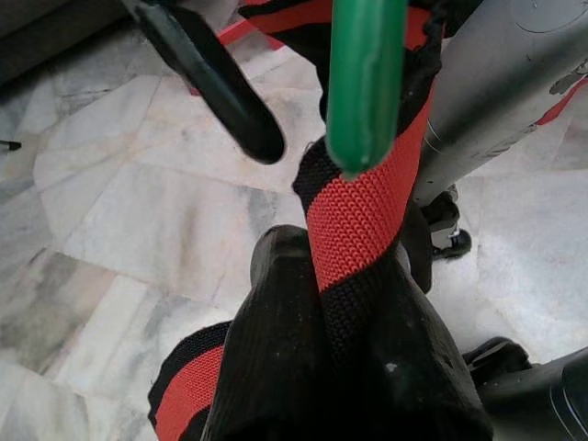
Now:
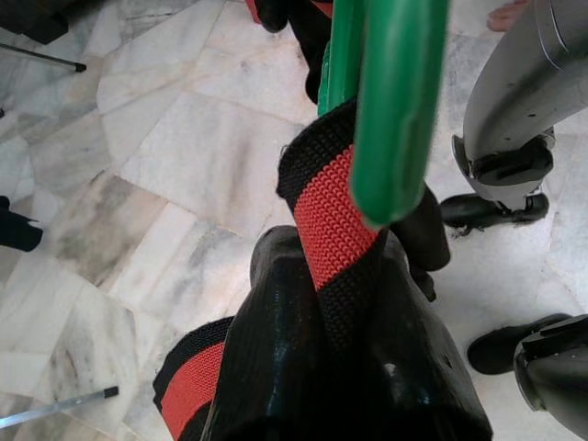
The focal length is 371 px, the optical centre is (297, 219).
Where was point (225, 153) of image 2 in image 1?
[172, 220]
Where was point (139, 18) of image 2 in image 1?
[75, 95]
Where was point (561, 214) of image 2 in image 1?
[483, 247]
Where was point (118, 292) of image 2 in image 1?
[66, 377]
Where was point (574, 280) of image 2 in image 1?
[503, 304]
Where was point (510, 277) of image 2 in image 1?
[450, 309]
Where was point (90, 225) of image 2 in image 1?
[31, 308]
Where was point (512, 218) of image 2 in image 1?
[443, 254]
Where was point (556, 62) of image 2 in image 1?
[435, 147]
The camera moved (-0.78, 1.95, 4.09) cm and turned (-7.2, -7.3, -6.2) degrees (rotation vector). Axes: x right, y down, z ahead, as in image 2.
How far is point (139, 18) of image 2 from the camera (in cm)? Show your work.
Same point in image 1: (75, 95)
Lens distortion: small
Corrected for the turn = (75, 95) rotated by (7.2, 7.3, 6.2) degrees = (142, 30)
Disparity in y = 30 - 18 = 12 px
Pixels from centre = 30 - 219 = -189 px
Depth = (focal length * move down - pixels from centre * move ahead) / disparity = (371 * 1.95 - (-189) * 4.09) / 12 = (723.45 - (-773.01)) / 12 = 1496.46 / 12 = 124.7 cm
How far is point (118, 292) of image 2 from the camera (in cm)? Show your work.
Same point in image 1: (66, 377)
Lens distortion: small
Corrected for the turn = (66, 377) rotated by (7.2, 7.3, 6.2) degrees = (123, 296)
Disparity in x = 123 - 118 = 5 px, too small to triangulate
Depth by eye: about 100.4 cm
